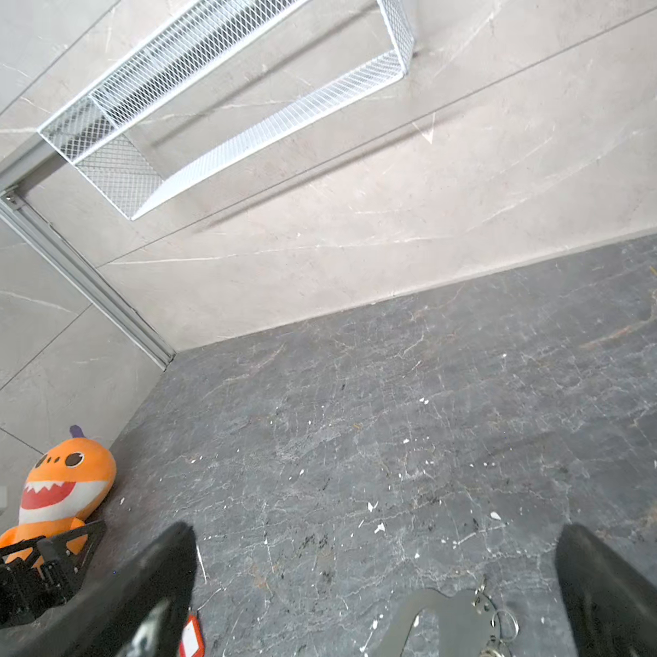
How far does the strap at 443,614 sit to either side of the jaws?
2.2 inches right.
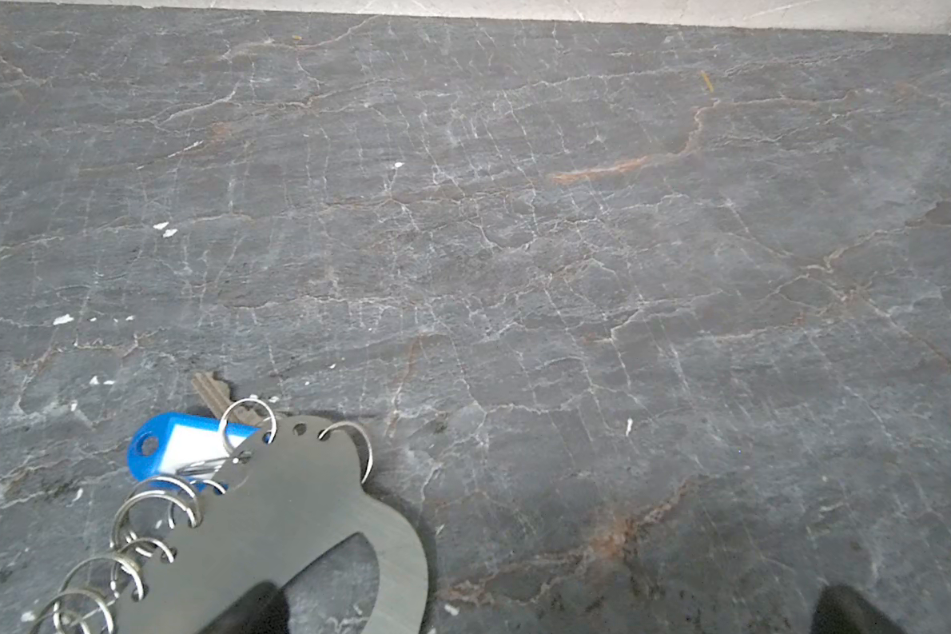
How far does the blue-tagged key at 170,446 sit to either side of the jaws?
4.9 inches left.
